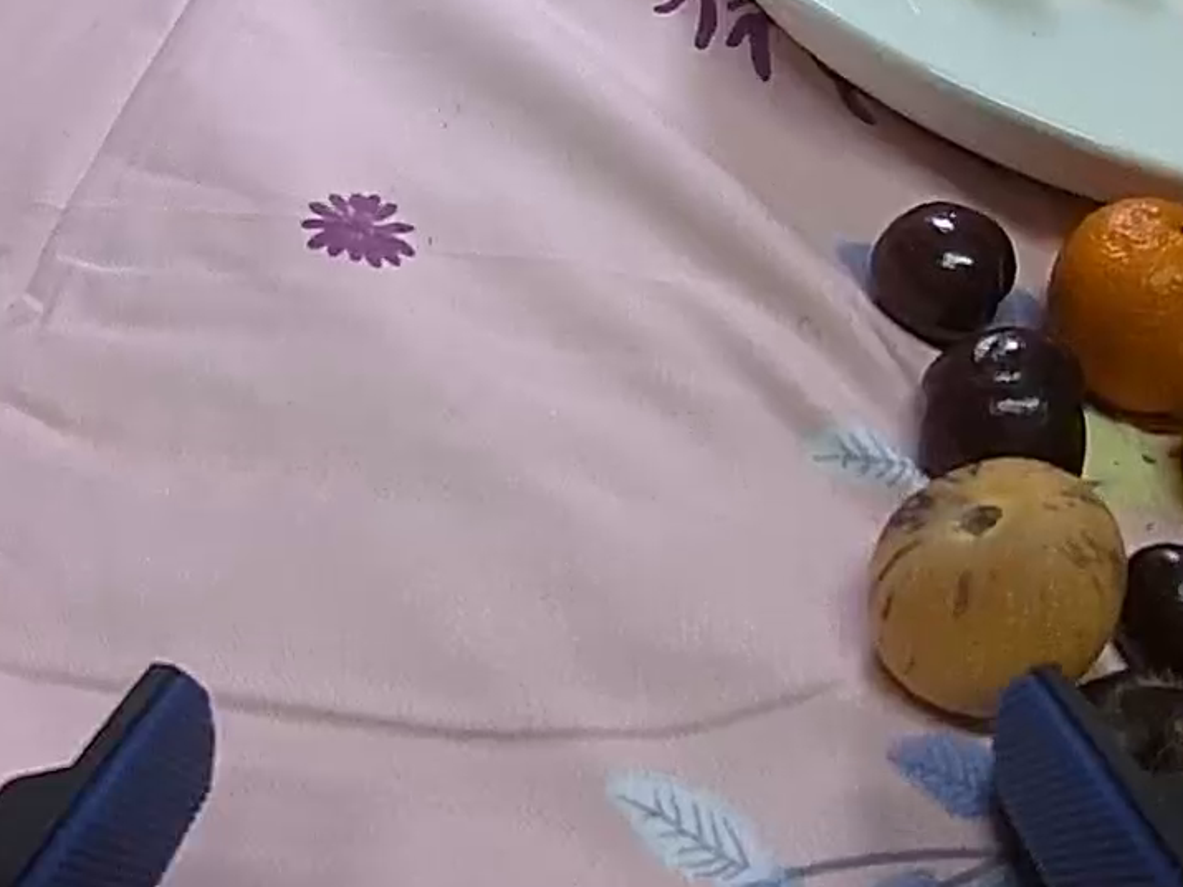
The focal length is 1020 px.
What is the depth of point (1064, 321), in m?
0.197
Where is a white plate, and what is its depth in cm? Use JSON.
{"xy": [1072, 71], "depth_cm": 27.9}
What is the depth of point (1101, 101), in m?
0.270
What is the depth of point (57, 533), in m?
0.168
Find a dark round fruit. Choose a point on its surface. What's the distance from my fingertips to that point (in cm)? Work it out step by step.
Where the fingertips would meet: at (596, 652), depth ≈ 13.1 cm
Dark round fruit: at (943, 258), depth ≈ 19.8 cm
Forward = object depth - fingertip depth = 19.8 - 13.1 = 6.7 cm
Right of the fingertips ≈ 7.1 cm
Down from the fingertips ≈ -6.1 cm
Distance = √(forward² + right² + down²) = √(6.7² + 7.1² + (-6.1)²) = 11.5 cm
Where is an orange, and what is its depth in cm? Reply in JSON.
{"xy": [1145, 282], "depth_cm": 18.2}
